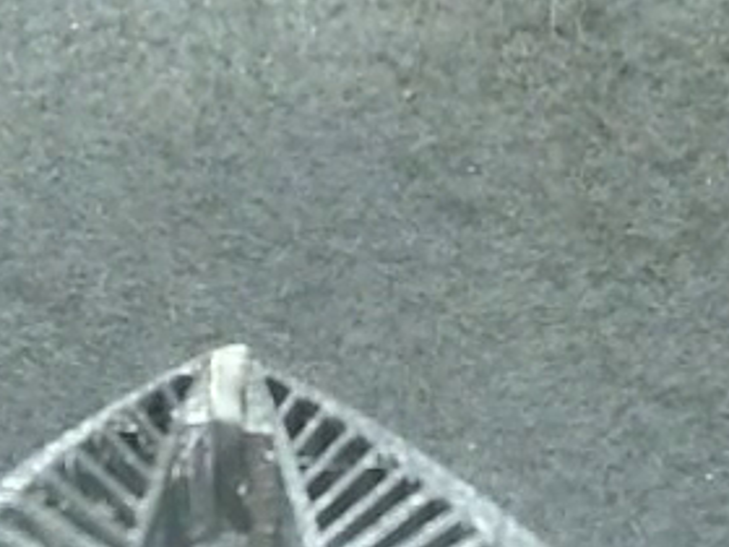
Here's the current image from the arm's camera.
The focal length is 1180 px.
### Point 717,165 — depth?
Point 717,165 sits about 6.1 in away.

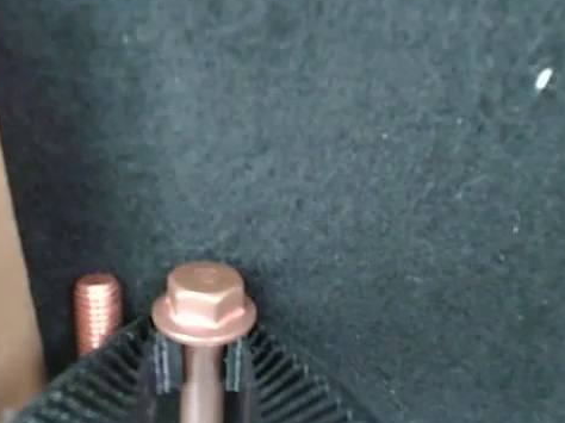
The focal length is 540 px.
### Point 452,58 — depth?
Point 452,58 sits about 4.2 in away.

